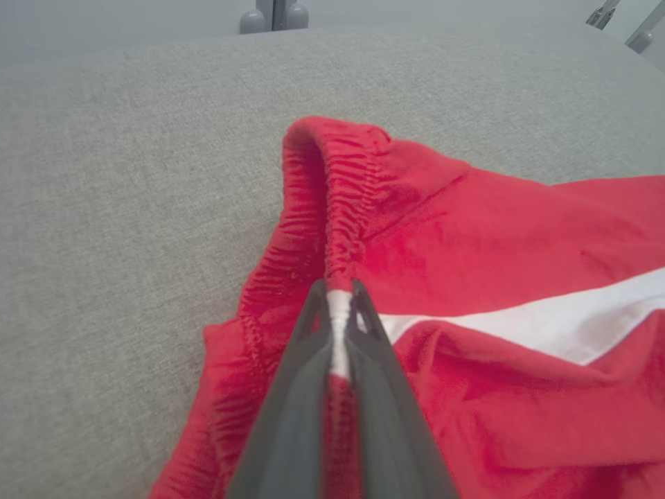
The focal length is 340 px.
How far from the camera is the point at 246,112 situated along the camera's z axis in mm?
195

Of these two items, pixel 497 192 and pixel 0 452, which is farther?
pixel 497 192

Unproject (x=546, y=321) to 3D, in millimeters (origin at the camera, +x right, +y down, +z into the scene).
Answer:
(90, 30, 137)

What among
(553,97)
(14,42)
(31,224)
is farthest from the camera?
(14,42)

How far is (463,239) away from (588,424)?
0.084 m

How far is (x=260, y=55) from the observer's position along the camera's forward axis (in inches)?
9.29

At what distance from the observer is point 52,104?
0.179 m

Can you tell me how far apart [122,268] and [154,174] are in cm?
5.0

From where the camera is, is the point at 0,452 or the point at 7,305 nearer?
the point at 0,452

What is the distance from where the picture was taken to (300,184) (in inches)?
4.65

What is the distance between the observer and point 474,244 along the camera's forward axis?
0.500ft

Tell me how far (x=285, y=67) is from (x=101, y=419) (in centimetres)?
21.9

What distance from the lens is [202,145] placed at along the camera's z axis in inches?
6.89

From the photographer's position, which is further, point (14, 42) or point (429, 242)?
point (14, 42)

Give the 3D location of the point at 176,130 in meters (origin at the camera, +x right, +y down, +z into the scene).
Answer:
(-0.080, -0.061, 0.179)

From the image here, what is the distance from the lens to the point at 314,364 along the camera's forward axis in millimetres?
71

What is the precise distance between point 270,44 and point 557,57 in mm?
284

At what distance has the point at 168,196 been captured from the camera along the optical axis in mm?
154

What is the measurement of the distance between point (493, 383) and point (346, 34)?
0.907 ft

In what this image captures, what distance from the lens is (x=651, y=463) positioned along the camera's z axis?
0.351ft

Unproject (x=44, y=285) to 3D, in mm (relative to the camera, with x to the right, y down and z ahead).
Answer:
(-105, 13, 124)

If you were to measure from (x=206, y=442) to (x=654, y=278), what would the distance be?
0.660ft

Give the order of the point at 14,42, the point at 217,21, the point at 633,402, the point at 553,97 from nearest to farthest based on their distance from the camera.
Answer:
the point at 633,402
the point at 553,97
the point at 14,42
the point at 217,21
